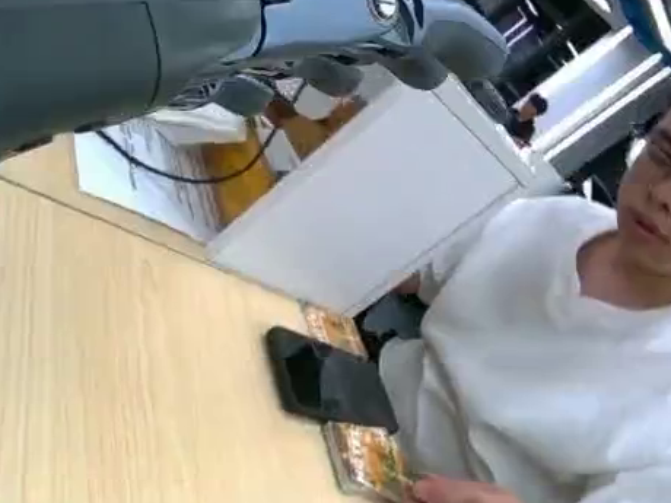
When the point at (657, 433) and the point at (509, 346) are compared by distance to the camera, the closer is the point at (657, 433).
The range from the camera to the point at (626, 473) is 59.0 cm.
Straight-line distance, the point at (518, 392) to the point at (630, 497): 14.0 cm.
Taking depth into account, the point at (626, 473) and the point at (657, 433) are 4.6 cm apart.
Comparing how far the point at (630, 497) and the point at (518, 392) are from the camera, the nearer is the point at (630, 497).
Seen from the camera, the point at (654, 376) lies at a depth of 60.8 cm.
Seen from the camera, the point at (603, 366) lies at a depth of 63.3 cm.
